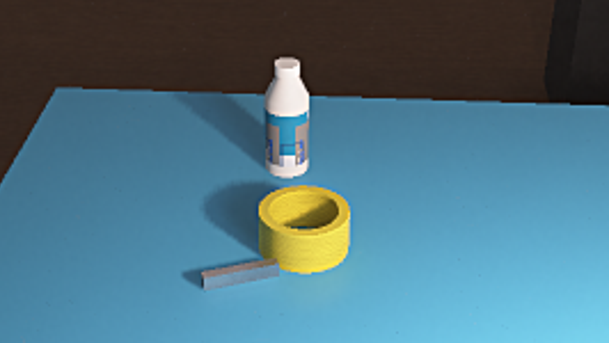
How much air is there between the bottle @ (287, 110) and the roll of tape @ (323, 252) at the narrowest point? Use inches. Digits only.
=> 4
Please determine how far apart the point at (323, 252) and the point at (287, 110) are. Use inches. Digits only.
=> 8
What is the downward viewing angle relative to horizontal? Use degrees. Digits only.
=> 31
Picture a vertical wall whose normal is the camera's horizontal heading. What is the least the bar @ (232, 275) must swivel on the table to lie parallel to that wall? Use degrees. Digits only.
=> 20
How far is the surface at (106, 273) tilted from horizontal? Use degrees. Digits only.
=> 0
